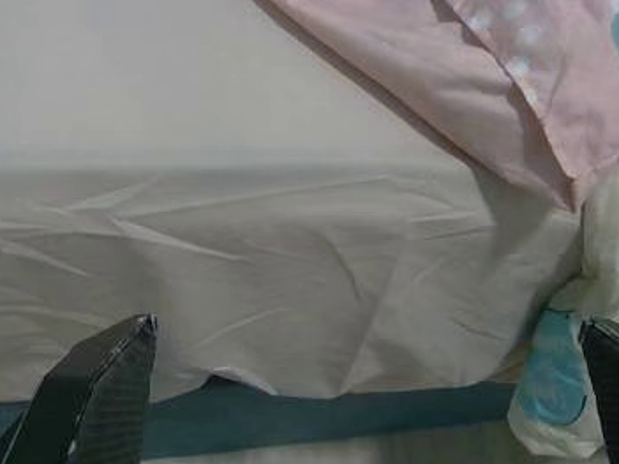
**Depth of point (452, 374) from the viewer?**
55 cm

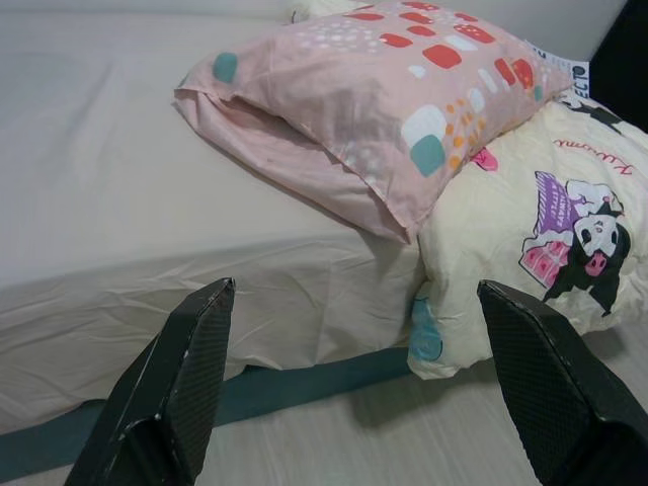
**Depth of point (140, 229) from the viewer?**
45 cm

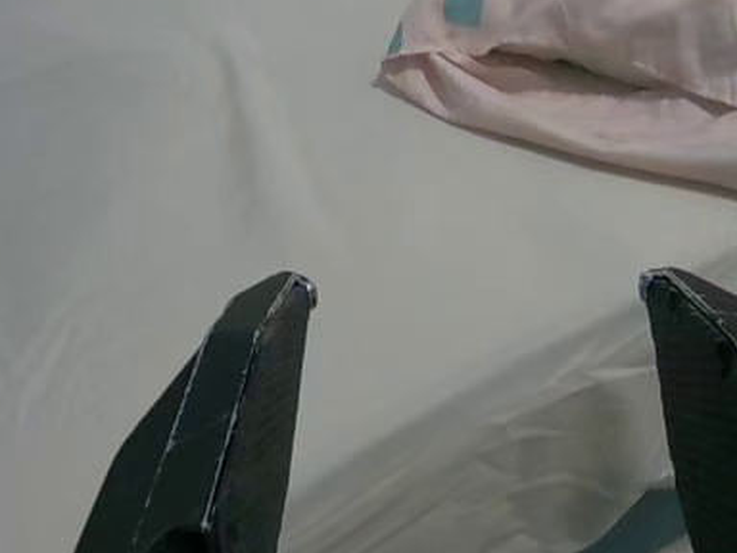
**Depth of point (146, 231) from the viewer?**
60 cm

